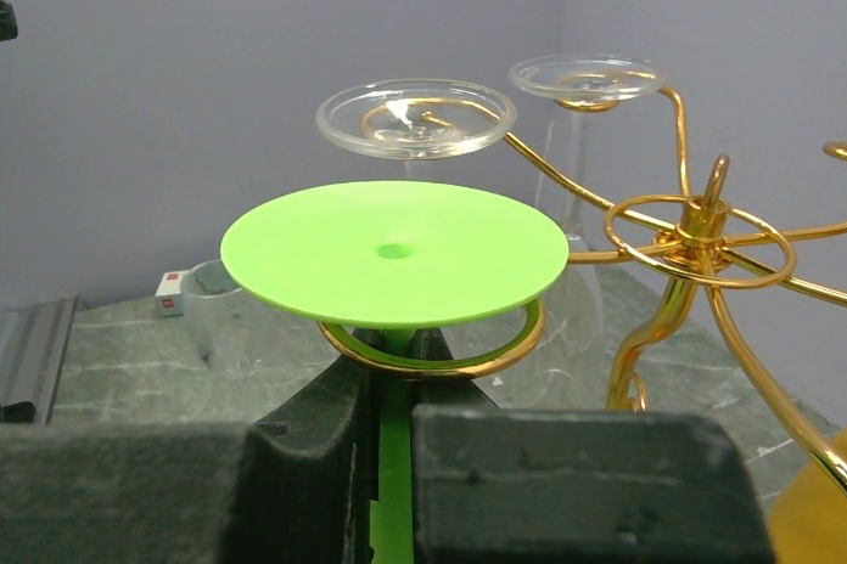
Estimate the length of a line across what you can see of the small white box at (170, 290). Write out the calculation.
True size: about 6.0 cm
Edge pixels: (166, 316), (173, 271)
Size in the image = sqrt((173 - 166)^2 + (316 - 271)^2) = 46 px
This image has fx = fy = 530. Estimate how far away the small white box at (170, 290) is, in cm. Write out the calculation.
Depth = focal length * true size / size in the image = 530 * 6.0 / 46 = 69.1 cm
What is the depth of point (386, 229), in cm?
12.7
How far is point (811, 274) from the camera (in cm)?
50.1
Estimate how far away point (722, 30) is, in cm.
53.4
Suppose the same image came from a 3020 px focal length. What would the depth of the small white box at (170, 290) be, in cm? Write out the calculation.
Depth = focal length * true size / size in the image = 3020 * 6.0 / 46 = 393.9 cm
